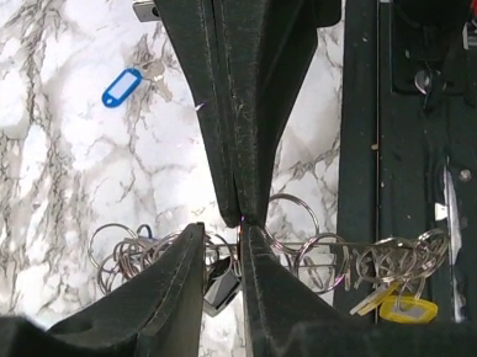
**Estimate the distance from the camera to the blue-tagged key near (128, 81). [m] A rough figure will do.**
0.49 m, roughly.

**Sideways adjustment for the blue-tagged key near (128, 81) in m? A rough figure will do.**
0.11 m left to line up with the blue-tagged key near (128, 81).

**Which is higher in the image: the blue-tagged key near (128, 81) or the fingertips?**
The blue-tagged key near (128, 81) is higher in the image.

